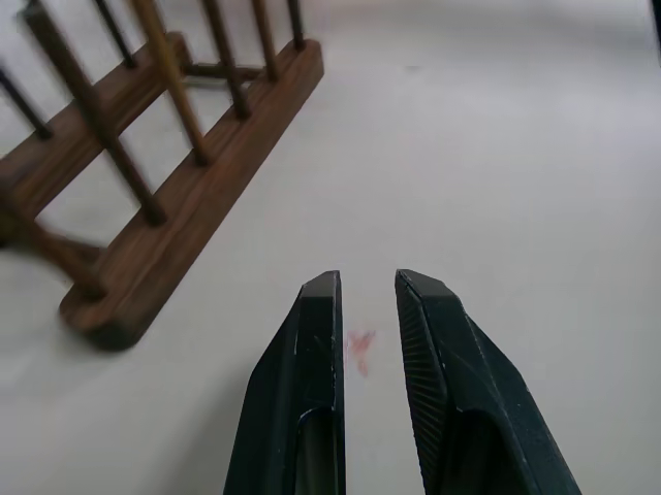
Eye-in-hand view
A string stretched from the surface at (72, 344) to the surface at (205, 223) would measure 0.067m.
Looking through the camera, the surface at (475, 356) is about 0.066m away.
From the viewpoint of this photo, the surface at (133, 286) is 0.145m away.
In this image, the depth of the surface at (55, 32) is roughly 0.116m.
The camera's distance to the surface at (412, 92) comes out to 0.231m.
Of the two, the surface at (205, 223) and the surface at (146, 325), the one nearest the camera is the surface at (146, 325).
